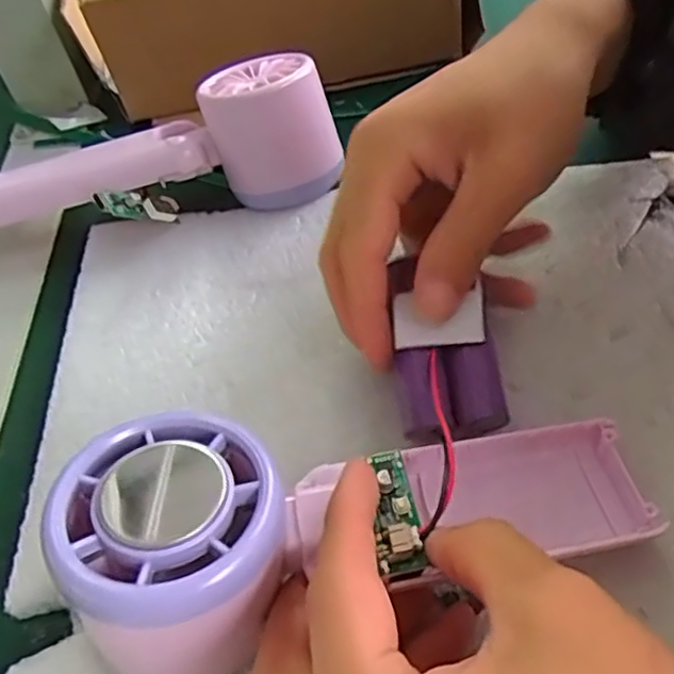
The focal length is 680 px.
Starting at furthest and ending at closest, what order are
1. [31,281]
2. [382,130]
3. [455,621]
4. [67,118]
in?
[67,118] → [31,281] → [382,130] → [455,621]

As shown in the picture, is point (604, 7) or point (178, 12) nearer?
point (604, 7)

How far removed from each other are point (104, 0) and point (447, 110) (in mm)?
213

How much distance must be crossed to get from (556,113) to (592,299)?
8.1 cm

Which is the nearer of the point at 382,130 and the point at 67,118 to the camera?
the point at 382,130

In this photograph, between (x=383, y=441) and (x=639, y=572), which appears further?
(x=383, y=441)

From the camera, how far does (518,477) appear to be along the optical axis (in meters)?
0.216

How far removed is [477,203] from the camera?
0.220 meters

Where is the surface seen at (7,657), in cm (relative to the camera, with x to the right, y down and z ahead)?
(-9.9, 9.8, 22.1)

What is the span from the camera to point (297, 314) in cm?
28.0

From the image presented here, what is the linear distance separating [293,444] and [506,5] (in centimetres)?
74.5

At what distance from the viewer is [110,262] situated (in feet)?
1.028

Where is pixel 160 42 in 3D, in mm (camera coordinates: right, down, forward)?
(-91, -156, 371)

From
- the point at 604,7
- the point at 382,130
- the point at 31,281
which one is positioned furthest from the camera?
the point at 31,281

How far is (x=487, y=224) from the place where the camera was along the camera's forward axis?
0.223 metres

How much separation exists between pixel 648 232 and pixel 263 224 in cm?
17.6

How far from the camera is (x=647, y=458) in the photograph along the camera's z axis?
0.718 ft

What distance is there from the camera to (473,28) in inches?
15.31

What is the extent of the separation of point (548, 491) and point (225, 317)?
147mm

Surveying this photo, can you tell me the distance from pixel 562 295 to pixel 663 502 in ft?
0.312

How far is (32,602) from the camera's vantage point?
0.223 m

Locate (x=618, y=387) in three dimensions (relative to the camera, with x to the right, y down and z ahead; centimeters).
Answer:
(10.4, 1.8, 23.8)

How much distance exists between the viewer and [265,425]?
0.823 feet
